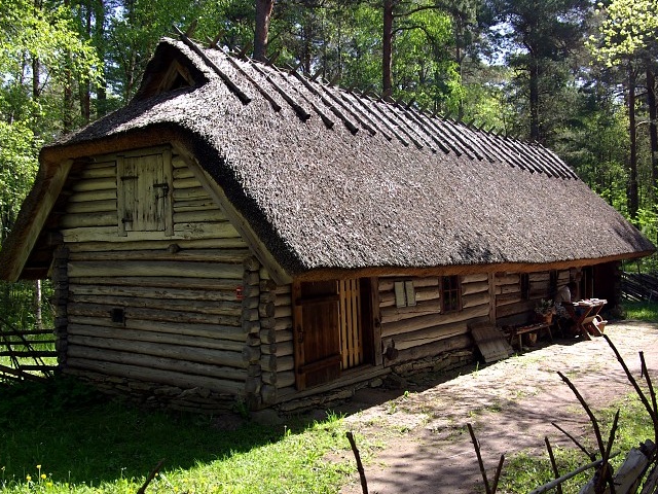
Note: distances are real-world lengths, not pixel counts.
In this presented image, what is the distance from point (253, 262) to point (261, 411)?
6.73 ft

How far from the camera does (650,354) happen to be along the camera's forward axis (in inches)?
492

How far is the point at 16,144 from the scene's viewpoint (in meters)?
15.0

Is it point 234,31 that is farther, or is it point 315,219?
point 234,31

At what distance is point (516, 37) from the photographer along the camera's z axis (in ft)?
95.4

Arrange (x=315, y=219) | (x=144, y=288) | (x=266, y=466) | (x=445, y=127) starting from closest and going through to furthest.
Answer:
(x=266, y=466) → (x=315, y=219) → (x=144, y=288) → (x=445, y=127)

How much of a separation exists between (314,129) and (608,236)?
1047cm

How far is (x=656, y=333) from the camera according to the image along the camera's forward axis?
49.6ft

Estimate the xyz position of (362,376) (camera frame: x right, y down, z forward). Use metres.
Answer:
(0.55, 2.14, 9.79)

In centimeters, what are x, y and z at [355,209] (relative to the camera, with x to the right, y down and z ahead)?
(40, -57, 896)

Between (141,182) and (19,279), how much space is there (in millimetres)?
3864

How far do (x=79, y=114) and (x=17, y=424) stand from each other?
17.5m

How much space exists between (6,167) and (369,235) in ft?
40.6

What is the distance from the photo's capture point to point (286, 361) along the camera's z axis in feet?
27.9

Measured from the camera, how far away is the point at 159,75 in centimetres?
1018

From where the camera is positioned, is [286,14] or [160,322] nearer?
[160,322]

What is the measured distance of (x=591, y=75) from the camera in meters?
32.7

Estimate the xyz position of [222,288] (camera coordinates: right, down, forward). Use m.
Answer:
(-1.56, 0.61, 8.63)

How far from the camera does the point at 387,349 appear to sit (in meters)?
10.3

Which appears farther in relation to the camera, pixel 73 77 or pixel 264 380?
pixel 73 77

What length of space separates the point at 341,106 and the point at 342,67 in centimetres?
2108

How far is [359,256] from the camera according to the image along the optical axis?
817 cm

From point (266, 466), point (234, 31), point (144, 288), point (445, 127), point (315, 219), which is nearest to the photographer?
point (266, 466)
